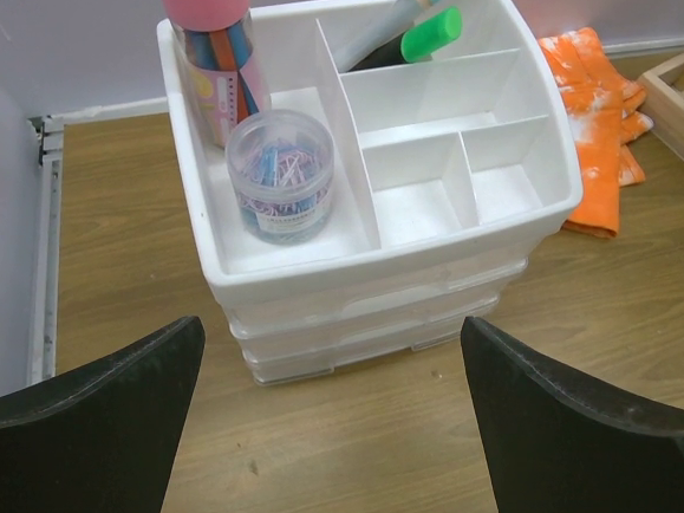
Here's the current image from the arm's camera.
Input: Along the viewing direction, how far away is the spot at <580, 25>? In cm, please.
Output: 66.9cm
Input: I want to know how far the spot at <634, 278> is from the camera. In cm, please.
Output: 52.1cm
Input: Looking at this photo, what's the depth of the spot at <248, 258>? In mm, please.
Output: 279mm
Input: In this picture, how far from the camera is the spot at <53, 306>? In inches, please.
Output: 18.9in
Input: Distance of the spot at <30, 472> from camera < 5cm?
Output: nope
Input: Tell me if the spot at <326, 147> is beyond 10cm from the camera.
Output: yep
